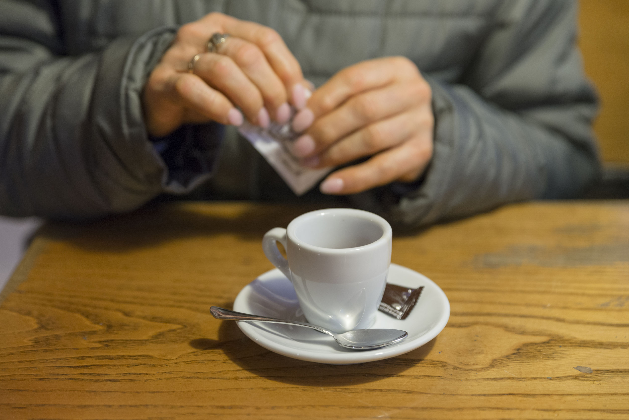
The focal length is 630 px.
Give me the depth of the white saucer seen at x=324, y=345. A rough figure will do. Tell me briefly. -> 34 cm, roughly.
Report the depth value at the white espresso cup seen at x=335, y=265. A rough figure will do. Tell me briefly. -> The depth is 32 cm.
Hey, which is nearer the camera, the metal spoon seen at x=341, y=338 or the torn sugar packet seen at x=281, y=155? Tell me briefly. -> The metal spoon is closer.
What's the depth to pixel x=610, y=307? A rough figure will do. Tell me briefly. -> That's 38 cm.
